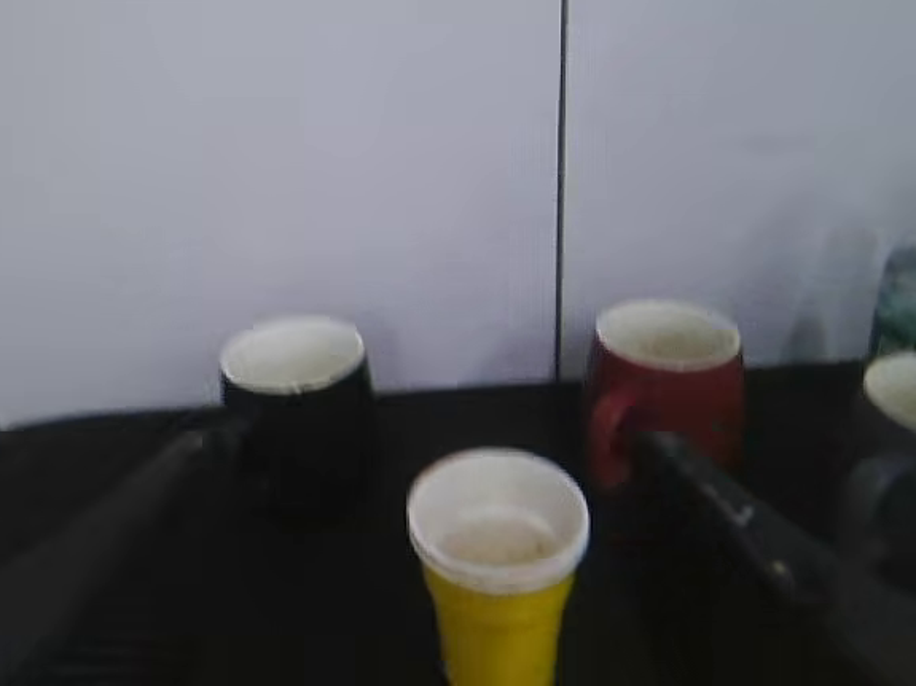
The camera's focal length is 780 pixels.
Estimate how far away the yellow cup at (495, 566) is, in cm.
29.0
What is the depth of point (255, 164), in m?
0.510
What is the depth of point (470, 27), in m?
0.484
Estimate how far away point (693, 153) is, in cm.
51.9
